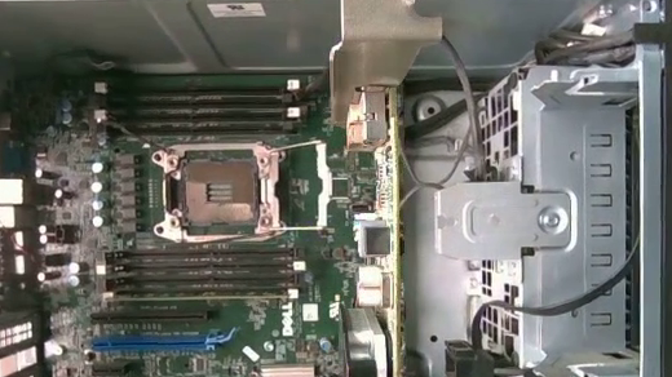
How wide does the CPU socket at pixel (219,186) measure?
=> 0.086 m
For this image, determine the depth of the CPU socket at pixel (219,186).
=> 0.393 m
